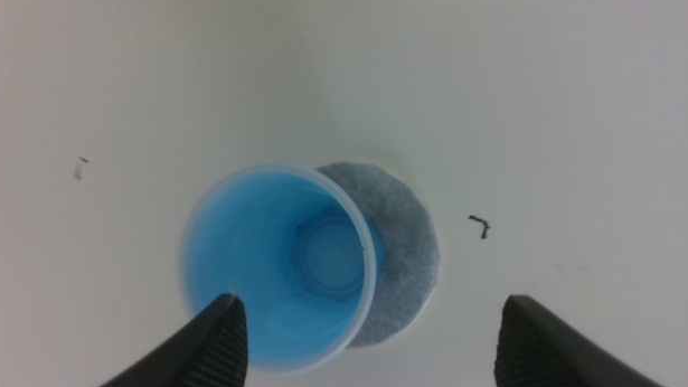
As the crow flies, the empty cup at (280, 264) to the spot at (34, 18) is 0.217 m.
The direct distance between the spot at (642, 140) and the spot at (131, 254) works out to 0.265 m.
Comparing the spot at (203, 41) with the spot at (546, 152), the object at greater depth is the spot at (203, 41).
The camera depth at the cup mat at (399, 255) is 0.250 m.
When the spot at (642, 140) and the spot at (359, 103) are compared by distance to the camera, the closer is the spot at (642, 140).
The Euclidean distance from the spot at (359, 103) to the cup mat at (399, 255) measures 0.082 m.
